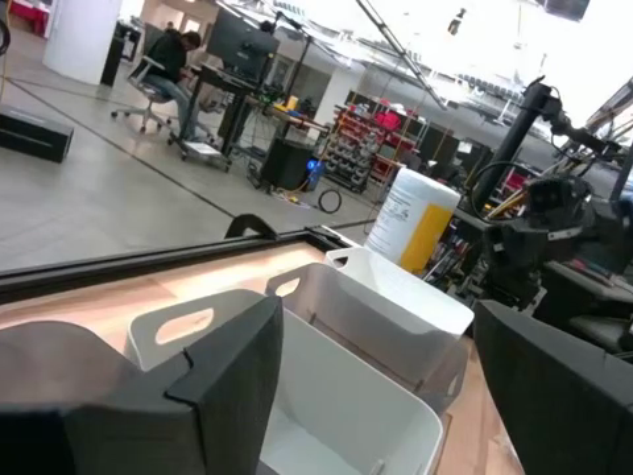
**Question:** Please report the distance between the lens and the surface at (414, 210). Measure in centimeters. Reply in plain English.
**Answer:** Relative to the camera, the surface at (414, 210) sits at a depth of 63 cm.

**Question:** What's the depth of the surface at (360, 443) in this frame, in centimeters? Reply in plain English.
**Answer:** In this image, the depth of the surface at (360, 443) is roughly 34 cm.

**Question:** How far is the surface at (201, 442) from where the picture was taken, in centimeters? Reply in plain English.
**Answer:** The surface at (201, 442) sits 6 cm from the camera.

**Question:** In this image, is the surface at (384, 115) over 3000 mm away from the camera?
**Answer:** yep

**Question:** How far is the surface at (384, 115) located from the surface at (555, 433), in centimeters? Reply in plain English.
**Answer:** The Euclidean distance from the surface at (384, 115) to the surface at (555, 433) measures 451 cm.

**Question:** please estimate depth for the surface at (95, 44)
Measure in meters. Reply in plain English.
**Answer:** The distance between the lens and the surface at (95, 44) is 4.39 m.

